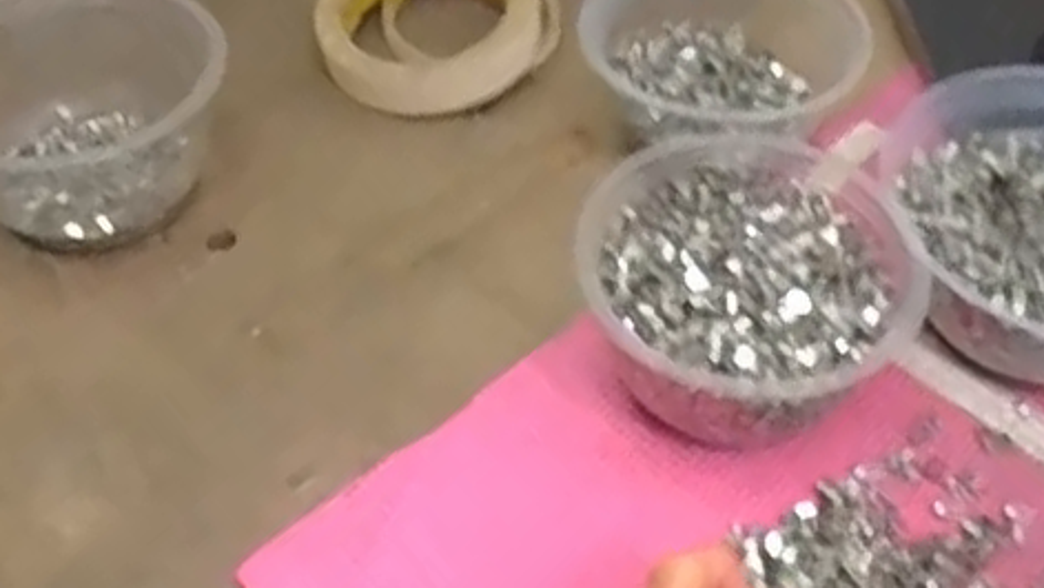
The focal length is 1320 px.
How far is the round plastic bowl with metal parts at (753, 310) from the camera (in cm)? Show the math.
Endpoints: (580, 290), (930, 290)
Actual size ≈ 12.5 cm
Size in the image = 930 − 580 = 350 px
Depth = focal length × actual size ÷ size in the image = 1320 × 12.5 ÷ 350 = 47.1 cm
